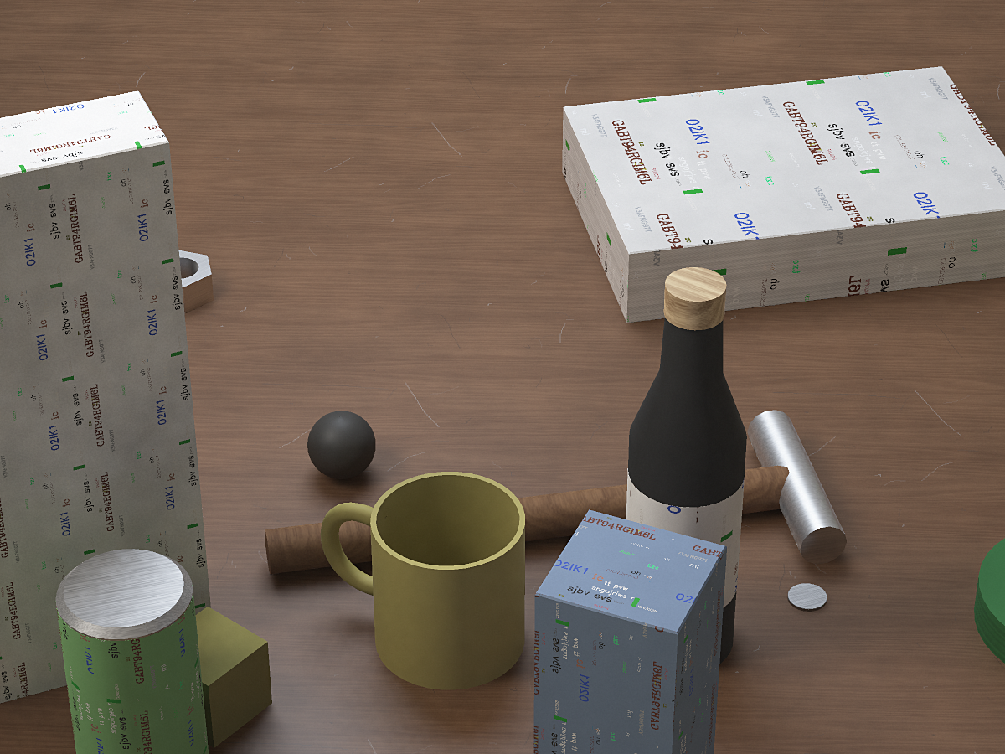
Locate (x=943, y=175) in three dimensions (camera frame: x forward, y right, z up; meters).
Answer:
(1.689, 0.287, 0.131)

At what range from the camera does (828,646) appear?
140.1cm

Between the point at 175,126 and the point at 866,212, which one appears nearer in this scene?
the point at 866,212

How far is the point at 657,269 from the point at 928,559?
277mm

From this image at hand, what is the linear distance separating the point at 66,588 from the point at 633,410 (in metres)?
0.44

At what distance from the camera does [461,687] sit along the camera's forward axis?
1.37 m

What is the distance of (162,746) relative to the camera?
127.7 cm

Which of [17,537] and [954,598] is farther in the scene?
[954,598]

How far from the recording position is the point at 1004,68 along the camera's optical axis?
1911 millimetres

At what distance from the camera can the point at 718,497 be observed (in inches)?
51.82

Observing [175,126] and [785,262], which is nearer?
[785,262]

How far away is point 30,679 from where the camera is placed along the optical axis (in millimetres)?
1365

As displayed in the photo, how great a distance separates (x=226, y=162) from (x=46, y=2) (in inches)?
11.18

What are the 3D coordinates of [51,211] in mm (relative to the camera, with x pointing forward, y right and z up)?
(1212, -210, 77)

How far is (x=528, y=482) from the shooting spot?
59.70 inches

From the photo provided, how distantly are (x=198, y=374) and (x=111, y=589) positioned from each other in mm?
365

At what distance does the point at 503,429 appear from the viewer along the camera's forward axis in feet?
5.11

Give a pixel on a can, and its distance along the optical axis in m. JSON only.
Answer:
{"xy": [131, 655], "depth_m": 1.238}

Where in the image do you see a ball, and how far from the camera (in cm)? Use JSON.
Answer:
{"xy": [341, 445], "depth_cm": 149.3}
